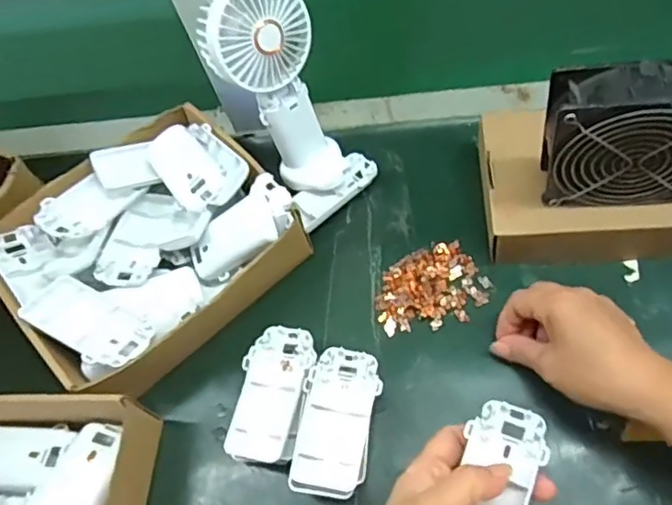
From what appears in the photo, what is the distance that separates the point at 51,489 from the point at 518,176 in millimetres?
417

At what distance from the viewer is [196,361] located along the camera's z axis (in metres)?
0.528

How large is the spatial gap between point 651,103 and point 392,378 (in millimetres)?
279

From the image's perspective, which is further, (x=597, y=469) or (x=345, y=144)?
(x=345, y=144)

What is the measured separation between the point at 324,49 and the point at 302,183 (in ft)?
1.005

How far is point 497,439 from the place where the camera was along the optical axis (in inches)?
15.41

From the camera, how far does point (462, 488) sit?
34.2 centimetres

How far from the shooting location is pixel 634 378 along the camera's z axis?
1.221 ft

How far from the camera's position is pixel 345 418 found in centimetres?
44.7

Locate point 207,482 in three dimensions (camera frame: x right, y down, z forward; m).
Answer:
(-0.093, 0.173, 0.489)

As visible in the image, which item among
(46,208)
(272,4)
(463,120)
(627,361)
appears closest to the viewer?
(627,361)

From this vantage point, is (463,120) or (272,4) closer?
(272,4)

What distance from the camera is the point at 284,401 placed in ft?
1.520

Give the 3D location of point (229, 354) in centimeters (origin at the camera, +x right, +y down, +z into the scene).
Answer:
(-8.5, 8.5, 53.8)

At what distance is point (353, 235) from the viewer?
0.555 metres

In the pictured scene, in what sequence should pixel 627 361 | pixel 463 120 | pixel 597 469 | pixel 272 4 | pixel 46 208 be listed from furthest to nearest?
pixel 463 120 > pixel 46 208 > pixel 272 4 > pixel 597 469 > pixel 627 361

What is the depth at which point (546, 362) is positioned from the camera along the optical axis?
1.361ft

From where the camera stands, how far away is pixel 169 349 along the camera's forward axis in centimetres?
49.4

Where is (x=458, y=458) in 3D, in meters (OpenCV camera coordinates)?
(0.080, 0.130, 0.388)

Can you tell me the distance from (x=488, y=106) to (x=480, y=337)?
0.789 ft

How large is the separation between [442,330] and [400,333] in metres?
0.035

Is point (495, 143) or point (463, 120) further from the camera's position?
point (463, 120)

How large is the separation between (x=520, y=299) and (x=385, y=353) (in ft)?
0.390
